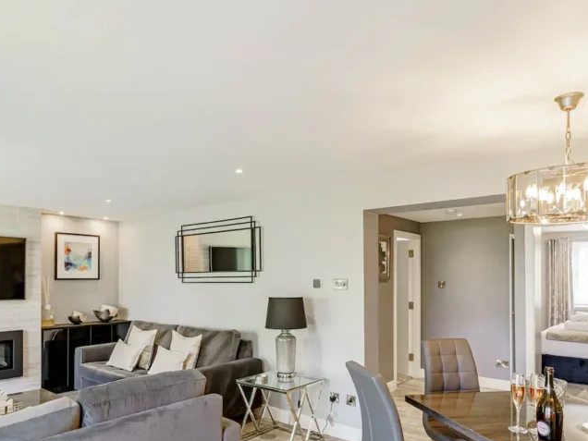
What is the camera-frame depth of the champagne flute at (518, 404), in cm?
218.8
